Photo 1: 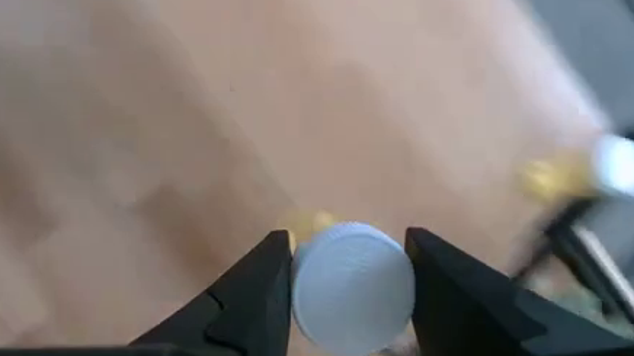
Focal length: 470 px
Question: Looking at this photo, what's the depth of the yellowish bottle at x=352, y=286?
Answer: About 9.2 cm.

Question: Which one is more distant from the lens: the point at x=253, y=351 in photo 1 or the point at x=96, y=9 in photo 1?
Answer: The point at x=96, y=9 in photo 1.

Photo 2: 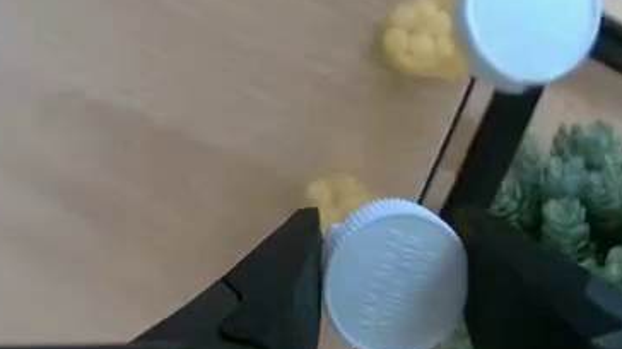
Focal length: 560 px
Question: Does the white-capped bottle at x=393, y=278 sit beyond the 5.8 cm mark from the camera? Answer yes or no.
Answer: Yes.

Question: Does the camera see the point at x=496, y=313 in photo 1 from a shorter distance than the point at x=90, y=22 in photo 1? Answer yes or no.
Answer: Yes.

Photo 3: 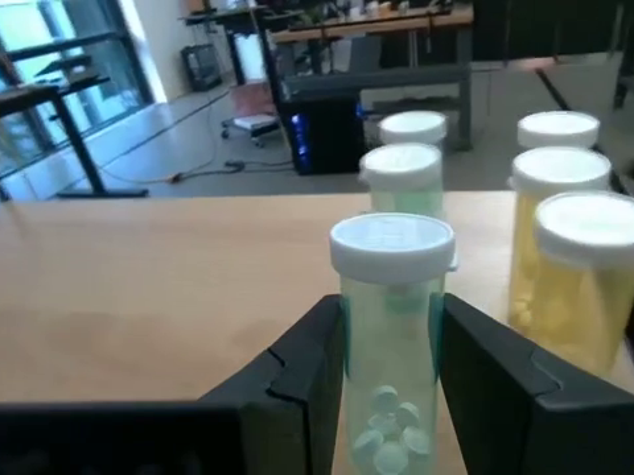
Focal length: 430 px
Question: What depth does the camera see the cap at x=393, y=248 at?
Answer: About 8.6 cm.

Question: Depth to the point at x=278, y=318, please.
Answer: About 18.0 cm.

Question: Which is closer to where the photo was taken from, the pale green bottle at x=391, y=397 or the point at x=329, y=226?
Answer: The pale green bottle at x=391, y=397.

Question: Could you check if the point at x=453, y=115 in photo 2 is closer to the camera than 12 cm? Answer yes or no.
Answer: No.

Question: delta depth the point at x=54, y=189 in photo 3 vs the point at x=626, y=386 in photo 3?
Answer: About 308.9 cm.

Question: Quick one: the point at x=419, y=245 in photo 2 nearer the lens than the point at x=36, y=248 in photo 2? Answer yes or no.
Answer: Yes.

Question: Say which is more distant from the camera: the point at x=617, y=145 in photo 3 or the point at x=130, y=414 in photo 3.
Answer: The point at x=617, y=145 in photo 3.

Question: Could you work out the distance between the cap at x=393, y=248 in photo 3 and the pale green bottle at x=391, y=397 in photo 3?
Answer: About 3.7 cm.

